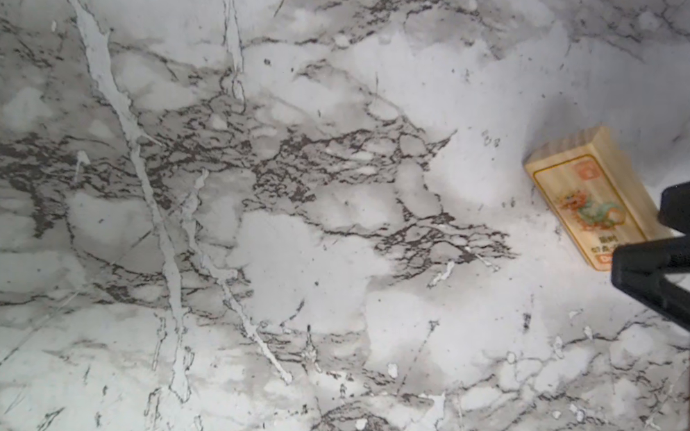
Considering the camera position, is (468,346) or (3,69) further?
(468,346)

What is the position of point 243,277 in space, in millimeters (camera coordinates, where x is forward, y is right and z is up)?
(166, -38, -22)

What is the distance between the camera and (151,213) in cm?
15.3

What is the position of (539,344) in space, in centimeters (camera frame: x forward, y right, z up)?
(22.6, 8.4, -5.5)

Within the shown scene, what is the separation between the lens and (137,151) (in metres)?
0.15

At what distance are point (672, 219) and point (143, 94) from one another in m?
0.21

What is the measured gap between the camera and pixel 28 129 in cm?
13.7

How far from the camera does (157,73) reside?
0.522 feet

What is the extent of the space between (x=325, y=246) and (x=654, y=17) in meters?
0.21

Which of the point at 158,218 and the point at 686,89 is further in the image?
the point at 686,89

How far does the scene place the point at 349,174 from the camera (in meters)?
0.19

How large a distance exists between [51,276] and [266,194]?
0.08m

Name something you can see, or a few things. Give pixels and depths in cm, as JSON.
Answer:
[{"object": "tan wood bar", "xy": [591, 200], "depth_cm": 22.3}]

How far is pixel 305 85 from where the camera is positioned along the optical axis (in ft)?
0.61

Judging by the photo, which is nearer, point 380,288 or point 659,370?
point 380,288

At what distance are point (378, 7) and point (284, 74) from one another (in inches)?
1.97

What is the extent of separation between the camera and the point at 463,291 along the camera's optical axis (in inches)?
8.28

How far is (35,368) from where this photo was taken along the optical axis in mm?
130
